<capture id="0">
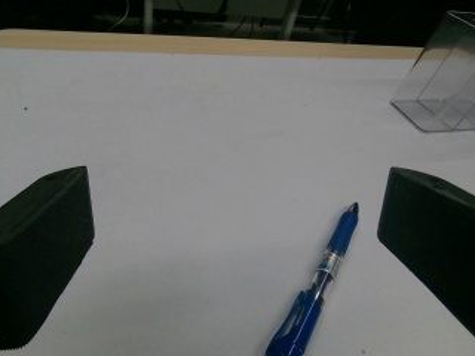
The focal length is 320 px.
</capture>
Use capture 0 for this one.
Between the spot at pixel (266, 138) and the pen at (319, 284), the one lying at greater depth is the spot at pixel (266, 138).
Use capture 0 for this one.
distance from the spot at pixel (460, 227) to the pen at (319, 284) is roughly 12.0 cm
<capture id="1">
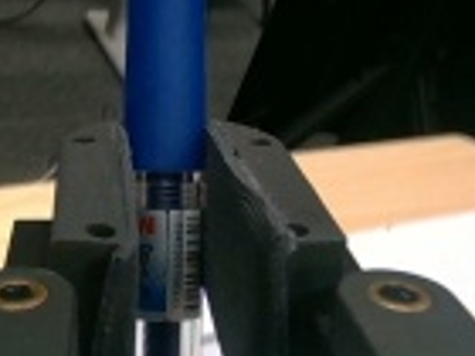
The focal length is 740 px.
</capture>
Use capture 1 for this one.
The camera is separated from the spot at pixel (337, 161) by 55.1 cm.
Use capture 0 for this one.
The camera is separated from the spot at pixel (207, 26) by 200.5 cm.
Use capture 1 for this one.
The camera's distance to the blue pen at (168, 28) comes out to 11.0 cm.
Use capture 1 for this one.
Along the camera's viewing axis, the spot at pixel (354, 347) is 7.3 cm out.
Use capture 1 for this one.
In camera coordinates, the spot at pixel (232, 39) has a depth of 204.5 cm.
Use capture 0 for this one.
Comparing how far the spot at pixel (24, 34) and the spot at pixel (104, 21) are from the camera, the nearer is the spot at pixel (24, 34).
